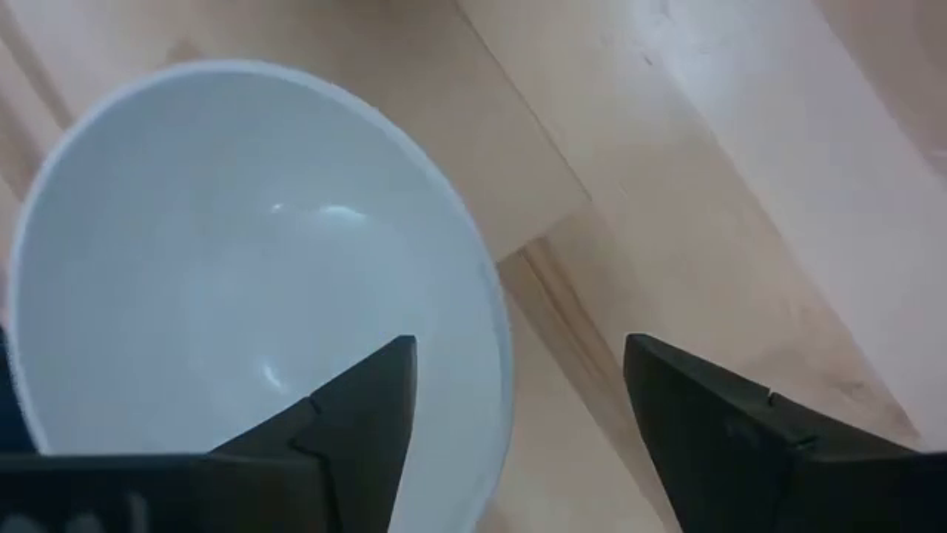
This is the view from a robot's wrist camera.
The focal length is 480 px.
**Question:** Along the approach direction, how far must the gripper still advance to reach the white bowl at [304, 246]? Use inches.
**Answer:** 1.9 inches

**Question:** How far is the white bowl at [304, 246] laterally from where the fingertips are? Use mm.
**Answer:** 65 millimeters left

